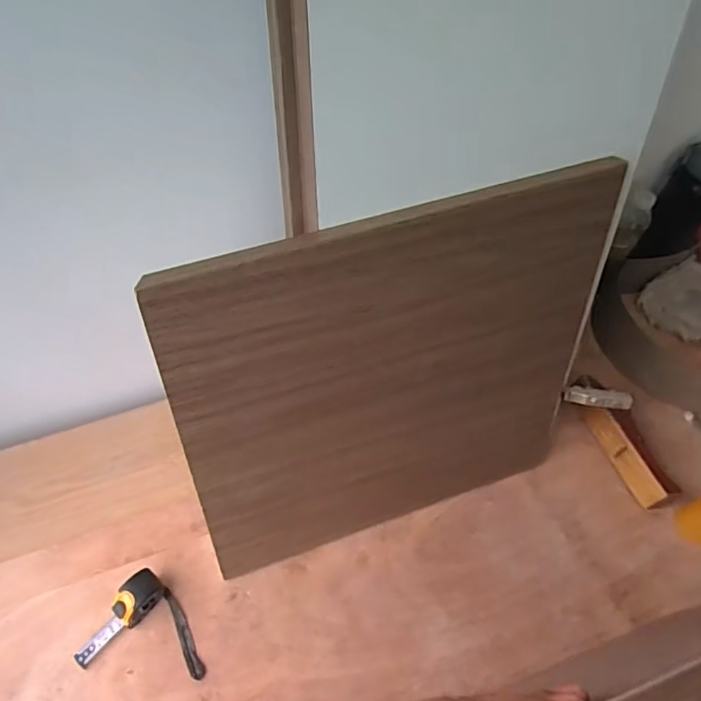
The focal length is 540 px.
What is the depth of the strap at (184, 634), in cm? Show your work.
Edge pixels: (167, 588), (201, 680)
Physical size ≈ 11.9 cm
Size in the image = sqrt((201 - 167)^2 + (680 - 588)^2) = 98 px
Distance = focal length * physical size / size in the image = 540 * 11.9 / 98 = 65.6 cm
